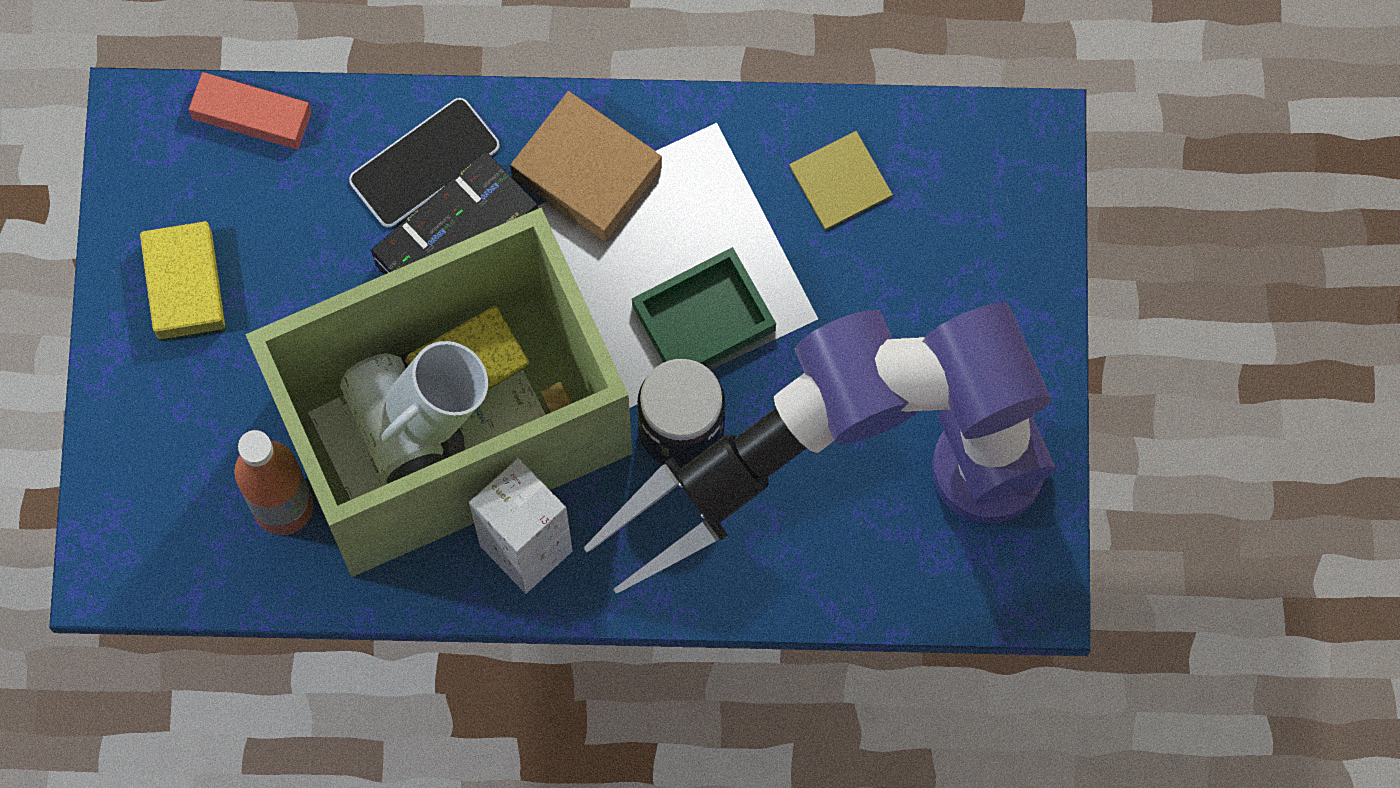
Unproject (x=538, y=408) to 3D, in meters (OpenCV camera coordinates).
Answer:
(-0.159, 0.014, 3.432)

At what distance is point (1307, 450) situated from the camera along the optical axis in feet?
14.431

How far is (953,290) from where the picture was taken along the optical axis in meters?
3.481

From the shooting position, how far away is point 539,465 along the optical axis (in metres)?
3.319

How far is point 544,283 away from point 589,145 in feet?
0.534

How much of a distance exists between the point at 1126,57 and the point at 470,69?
0.853 metres

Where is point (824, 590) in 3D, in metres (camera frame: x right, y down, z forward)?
(0.121, 0.192, 3.400)

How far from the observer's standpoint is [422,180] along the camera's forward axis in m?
3.501

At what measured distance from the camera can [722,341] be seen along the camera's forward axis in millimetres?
3463

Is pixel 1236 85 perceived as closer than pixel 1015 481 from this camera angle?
No

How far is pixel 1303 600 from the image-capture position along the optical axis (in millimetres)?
4347

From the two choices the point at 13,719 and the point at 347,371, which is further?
the point at 13,719

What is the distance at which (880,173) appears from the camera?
3507 mm

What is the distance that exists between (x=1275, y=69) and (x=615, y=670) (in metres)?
1.165

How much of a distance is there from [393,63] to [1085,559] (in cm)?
148.8

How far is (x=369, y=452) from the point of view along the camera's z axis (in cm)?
342.0
